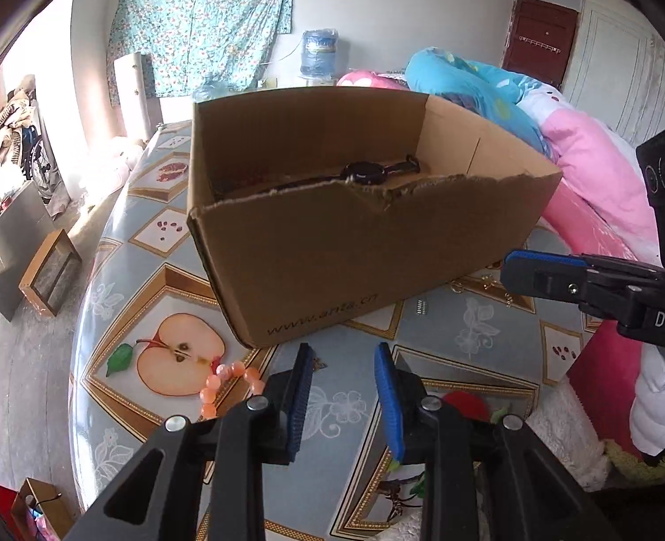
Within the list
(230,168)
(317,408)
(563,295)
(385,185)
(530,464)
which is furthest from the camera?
(385,185)

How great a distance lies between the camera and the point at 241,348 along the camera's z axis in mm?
172

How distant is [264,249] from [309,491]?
131 mm

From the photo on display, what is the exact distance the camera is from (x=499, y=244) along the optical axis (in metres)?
0.214

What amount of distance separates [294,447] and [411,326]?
0.145m

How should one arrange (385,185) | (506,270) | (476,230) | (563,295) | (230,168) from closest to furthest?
(563,295)
(506,270)
(476,230)
(230,168)
(385,185)

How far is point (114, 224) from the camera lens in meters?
0.248

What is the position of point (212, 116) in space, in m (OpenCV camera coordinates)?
(-0.123, -0.159, 0.227)

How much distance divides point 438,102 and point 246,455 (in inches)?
15.56

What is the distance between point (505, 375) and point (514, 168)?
0.691 feet

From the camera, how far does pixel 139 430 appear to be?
0.118 m

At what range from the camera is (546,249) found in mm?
257

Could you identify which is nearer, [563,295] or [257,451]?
[257,451]

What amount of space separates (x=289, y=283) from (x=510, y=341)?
0.607 feet

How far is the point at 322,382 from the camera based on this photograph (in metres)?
0.160

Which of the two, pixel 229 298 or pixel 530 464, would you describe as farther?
pixel 229 298

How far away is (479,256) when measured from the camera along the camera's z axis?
0.696ft

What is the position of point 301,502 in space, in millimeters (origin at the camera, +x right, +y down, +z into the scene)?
(-18, 127, 108)

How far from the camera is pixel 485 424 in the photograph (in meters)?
0.061

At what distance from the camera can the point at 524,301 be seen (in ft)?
0.713

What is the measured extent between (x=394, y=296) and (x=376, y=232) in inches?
3.08

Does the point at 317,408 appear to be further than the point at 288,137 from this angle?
No

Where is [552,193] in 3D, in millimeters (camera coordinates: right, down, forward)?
(211, -79, 192)
